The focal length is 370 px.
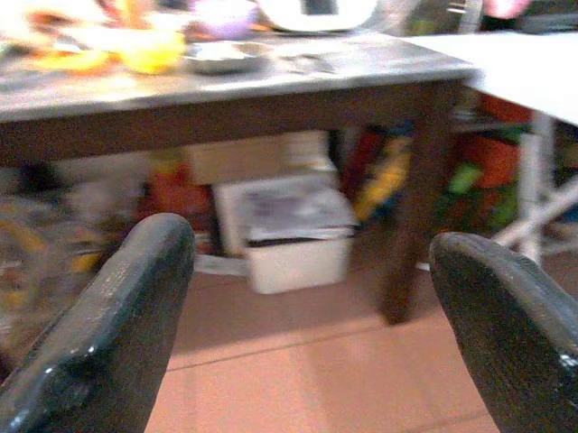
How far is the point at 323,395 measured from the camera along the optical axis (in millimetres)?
892

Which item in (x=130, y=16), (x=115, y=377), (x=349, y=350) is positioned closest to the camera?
(x=115, y=377)

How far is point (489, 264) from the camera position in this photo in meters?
0.079

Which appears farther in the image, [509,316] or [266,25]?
[266,25]

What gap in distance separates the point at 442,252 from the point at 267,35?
3.186 feet

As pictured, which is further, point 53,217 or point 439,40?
point 53,217

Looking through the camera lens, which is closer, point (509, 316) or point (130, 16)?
point (509, 316)

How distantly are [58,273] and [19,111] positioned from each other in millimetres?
659

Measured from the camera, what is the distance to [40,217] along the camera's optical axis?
3.305ft

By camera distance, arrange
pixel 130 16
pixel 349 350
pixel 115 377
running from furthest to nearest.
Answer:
1. pixel 349 350
2. pixel 130 16
3. pixel 115 377

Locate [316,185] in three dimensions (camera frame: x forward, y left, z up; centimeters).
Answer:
(117.2, -7.3, 9.9)

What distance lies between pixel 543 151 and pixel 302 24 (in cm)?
62.4

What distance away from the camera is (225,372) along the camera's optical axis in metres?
0.944

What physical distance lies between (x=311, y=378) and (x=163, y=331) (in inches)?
36.74

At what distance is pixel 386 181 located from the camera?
1.073 m

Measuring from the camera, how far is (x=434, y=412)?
33.63 inches

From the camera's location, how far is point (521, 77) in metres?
0.572

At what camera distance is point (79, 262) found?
3.392 feet

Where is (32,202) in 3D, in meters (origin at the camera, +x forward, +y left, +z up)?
(1.008, 0.725, 0.039)

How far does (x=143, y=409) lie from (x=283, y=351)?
3.196ft

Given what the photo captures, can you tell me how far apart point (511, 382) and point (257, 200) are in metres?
1.065

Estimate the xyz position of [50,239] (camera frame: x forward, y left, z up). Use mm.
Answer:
(992, 663, -62)

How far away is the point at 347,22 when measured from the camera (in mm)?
900
